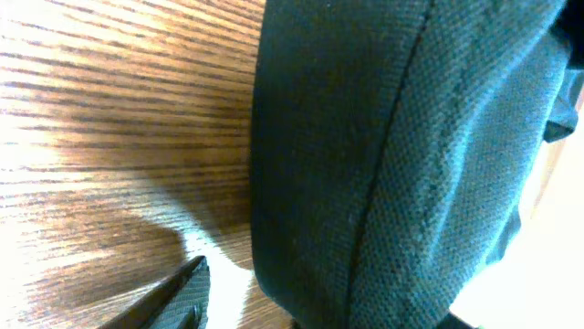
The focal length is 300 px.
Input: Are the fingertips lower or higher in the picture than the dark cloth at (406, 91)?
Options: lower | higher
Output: lower
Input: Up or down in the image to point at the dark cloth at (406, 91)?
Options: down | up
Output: up
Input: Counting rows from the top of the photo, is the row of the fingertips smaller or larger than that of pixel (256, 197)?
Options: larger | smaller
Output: larger
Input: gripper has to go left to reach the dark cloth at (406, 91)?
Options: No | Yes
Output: No
